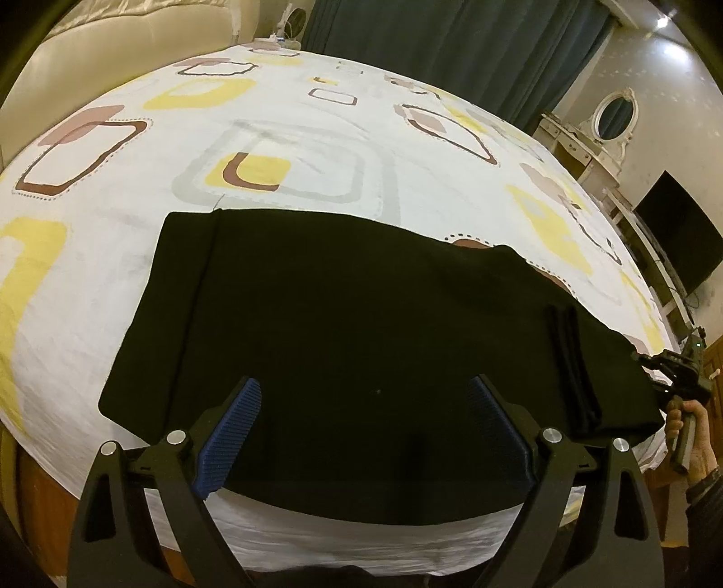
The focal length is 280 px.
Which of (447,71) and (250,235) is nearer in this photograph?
(250,235)

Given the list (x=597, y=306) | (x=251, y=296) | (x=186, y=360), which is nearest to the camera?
(x=186, y=360)

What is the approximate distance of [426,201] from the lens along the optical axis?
1.003 ft

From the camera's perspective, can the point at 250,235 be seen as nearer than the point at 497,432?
No

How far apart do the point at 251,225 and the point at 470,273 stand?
17.6cm

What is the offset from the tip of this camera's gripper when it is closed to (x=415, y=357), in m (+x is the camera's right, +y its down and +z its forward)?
(0.032, -0.001, 0.034)

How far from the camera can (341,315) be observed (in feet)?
0.545

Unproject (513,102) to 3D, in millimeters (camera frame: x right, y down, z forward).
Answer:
(1525, -2037, 1963)

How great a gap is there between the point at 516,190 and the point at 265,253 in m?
0.507

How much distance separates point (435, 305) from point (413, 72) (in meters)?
2.730

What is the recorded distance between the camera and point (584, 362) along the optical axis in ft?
0.651

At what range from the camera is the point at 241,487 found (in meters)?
0.102

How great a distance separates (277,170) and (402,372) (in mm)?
242

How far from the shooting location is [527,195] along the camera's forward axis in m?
0.466

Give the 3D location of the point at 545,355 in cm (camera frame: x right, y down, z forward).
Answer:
(16.0, 4.7, 20.3)

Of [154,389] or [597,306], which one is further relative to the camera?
[597,306]

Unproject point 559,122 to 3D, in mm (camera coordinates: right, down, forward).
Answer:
(2003, -1836, 1843)

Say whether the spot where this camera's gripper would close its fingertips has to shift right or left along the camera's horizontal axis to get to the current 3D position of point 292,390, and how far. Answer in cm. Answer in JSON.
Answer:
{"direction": "left", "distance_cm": 3.7}

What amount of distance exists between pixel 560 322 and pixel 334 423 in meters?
0.234

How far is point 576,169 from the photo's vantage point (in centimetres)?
162.5

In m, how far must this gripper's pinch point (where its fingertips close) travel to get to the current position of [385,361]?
0.031

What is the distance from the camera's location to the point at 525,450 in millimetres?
61

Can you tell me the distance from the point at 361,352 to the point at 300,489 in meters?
0.084

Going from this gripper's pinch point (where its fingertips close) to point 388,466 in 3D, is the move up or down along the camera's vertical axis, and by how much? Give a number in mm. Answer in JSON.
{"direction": "down", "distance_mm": 51}

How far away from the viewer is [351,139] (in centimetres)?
35.4

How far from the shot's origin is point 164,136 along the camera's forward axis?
0.837 feet

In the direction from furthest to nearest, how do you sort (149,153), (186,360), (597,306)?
1. (597,306)
2. (149,153)
3. (186,360)
